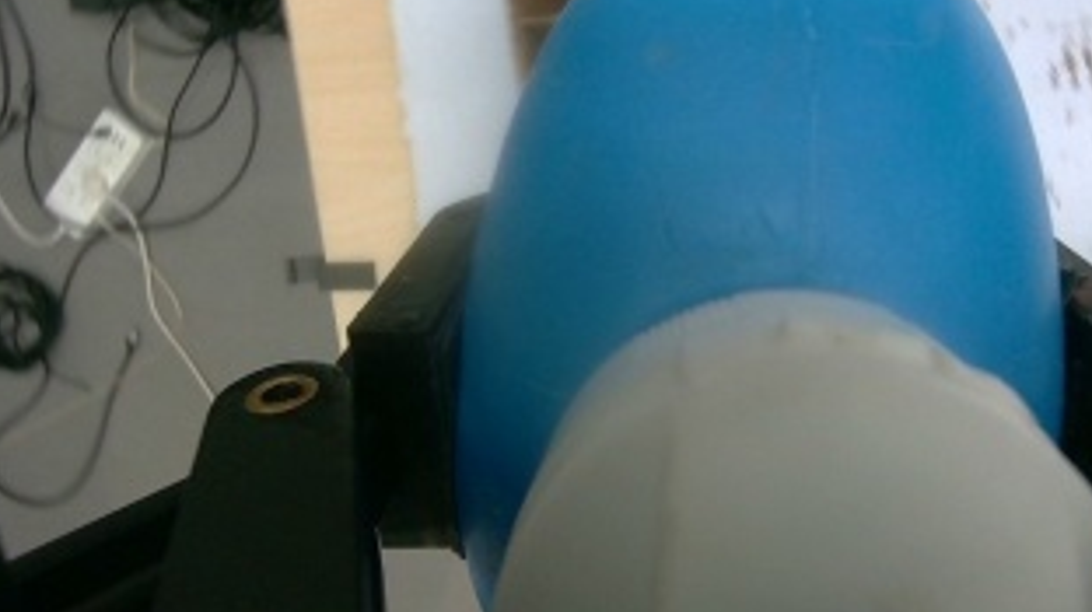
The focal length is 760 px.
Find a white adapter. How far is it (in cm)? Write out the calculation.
Location: (113, 148)
Edges: (70, 158), (120, 191)
Size in pixels = sqrt((120 - 70)**2 + (191 - 158)**2) = 60 px
Physical size ~ 10.5 cm
Distance = focal length * physical size / size in pixels = 760 * 10.5 / 60 = 133.0 cm
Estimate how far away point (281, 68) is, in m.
1.235
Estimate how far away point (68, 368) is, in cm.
135.3
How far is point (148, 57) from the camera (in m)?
1.259
